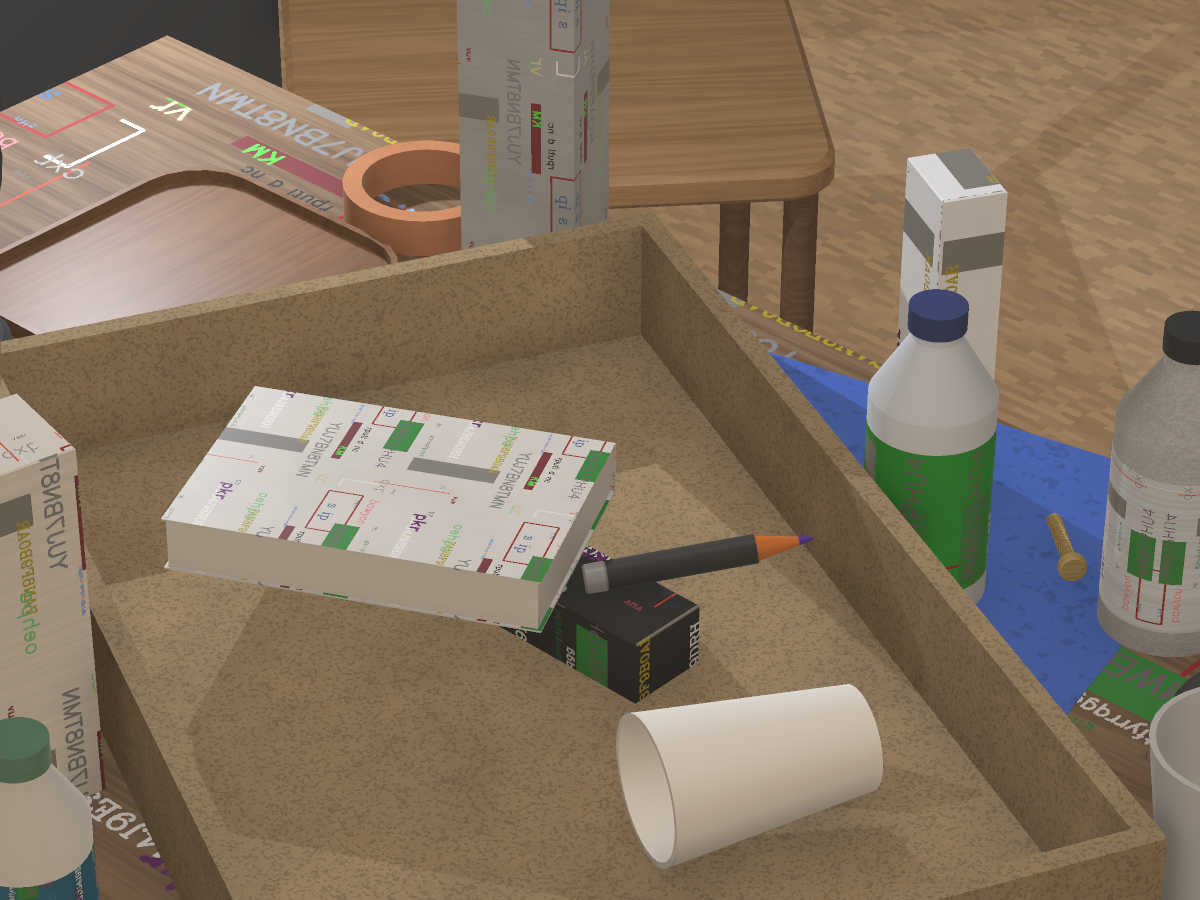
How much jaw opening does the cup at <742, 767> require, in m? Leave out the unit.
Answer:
0.06
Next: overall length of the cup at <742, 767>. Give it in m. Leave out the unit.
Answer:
0.13
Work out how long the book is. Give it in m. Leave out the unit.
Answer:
0.21
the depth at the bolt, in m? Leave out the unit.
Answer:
1.97
